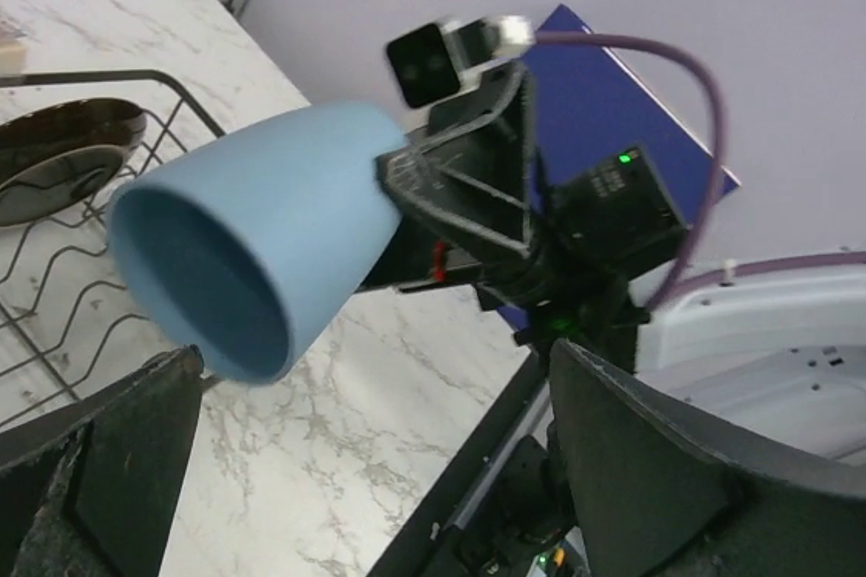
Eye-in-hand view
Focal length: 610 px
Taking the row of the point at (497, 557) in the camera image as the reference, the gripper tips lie above it.
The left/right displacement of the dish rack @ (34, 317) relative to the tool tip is 25.1cm to the left.
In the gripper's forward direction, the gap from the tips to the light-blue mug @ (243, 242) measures 3.5cm.
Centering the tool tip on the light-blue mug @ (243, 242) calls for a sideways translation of 3.6cm to the left.
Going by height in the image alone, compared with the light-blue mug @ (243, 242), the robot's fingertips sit lower.
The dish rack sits 43.8cm from the camera.
